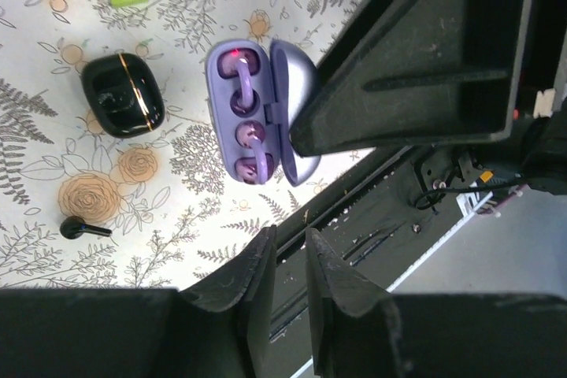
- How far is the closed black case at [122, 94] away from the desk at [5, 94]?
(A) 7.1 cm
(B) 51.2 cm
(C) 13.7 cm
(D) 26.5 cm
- A
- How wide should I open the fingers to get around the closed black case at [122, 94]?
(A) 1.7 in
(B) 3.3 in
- A
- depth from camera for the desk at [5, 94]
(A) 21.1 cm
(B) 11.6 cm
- A
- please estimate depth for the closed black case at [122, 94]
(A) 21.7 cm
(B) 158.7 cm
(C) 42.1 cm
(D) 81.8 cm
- A
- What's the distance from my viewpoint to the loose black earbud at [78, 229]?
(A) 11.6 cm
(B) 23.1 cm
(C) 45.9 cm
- B
